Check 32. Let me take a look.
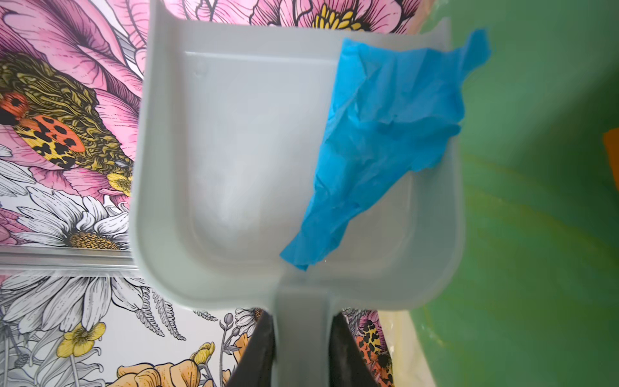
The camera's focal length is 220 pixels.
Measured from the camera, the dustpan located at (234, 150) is 10.4 cm away.
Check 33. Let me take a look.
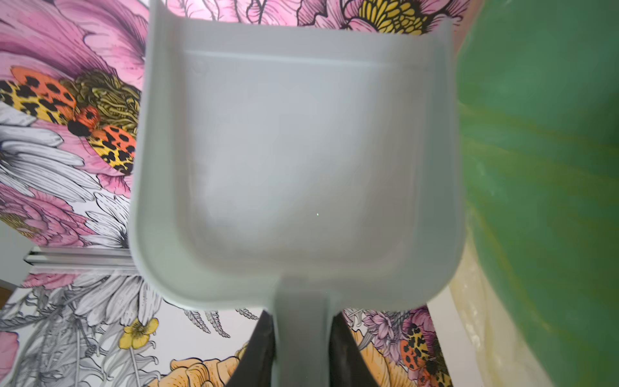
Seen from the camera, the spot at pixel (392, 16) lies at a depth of 19.5 cm.
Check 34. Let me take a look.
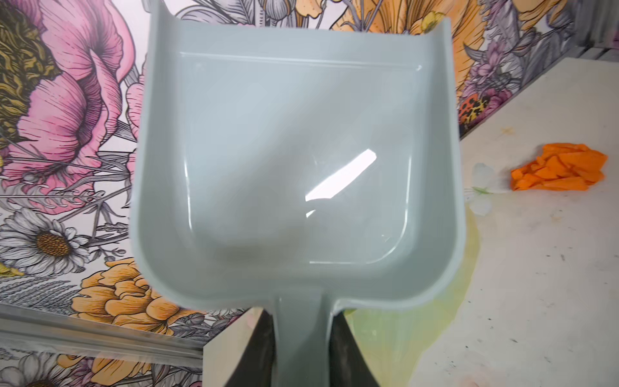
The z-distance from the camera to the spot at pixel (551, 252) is 32.5 cm.
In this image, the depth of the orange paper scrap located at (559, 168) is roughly 36.0 cm.
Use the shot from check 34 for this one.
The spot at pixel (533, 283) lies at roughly 31.8 cm from the camera.
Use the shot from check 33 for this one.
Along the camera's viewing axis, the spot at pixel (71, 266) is 51.0 cm out.
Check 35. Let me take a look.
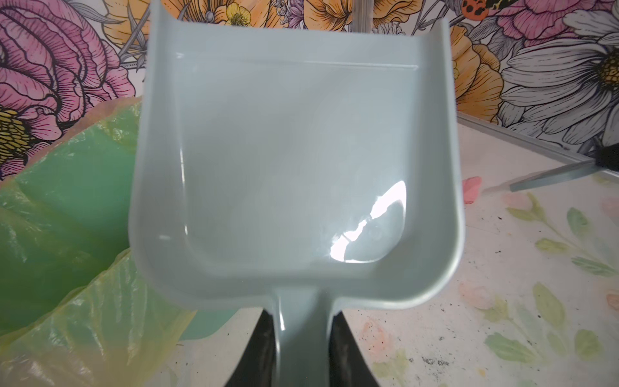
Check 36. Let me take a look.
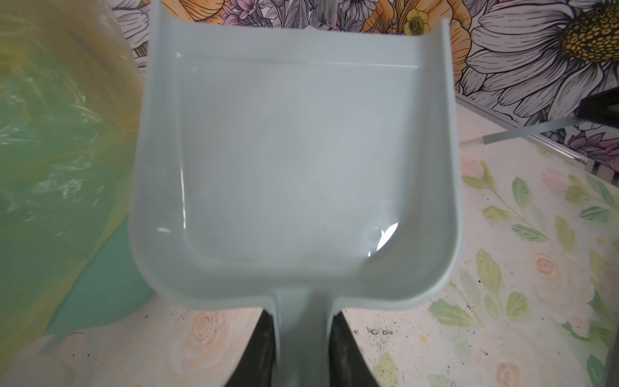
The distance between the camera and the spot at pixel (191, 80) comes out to 9.7 cm.
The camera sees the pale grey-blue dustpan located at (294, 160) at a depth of 9.6 cm.
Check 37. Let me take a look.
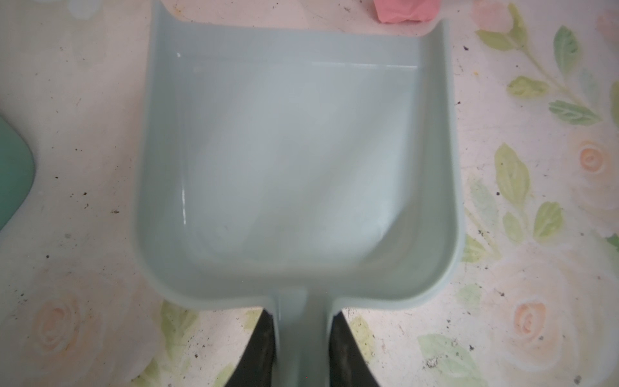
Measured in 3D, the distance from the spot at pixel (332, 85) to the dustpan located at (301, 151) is 3.2 cm.
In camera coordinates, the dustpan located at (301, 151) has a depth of 9.6 cm.
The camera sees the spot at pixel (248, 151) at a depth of 9.6 cm.
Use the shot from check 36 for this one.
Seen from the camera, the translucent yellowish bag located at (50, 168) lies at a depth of 11.4 cm.
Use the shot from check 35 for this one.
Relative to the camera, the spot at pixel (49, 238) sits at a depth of 23.8 cm.
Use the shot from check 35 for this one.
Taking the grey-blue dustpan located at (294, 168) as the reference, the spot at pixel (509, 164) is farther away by 32.7 cm.
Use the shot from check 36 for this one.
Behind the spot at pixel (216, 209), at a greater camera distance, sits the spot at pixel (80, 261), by 4.6 cm.
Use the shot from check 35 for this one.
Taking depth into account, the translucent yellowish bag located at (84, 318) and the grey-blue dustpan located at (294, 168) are 15.7 cm apart.
